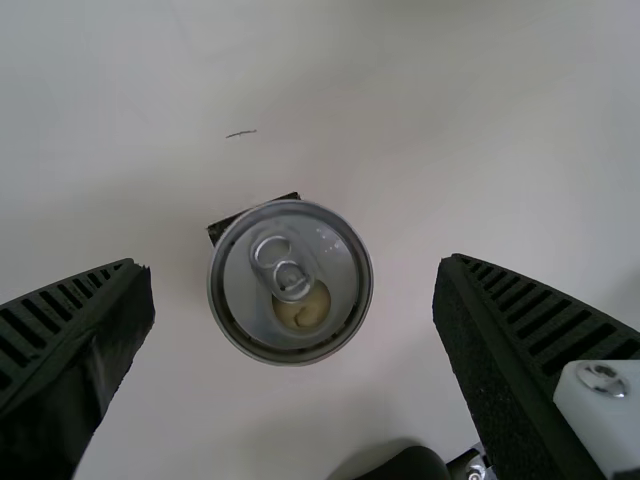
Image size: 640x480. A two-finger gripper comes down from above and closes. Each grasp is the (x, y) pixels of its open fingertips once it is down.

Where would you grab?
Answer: [[228, 220], [306, 370]]

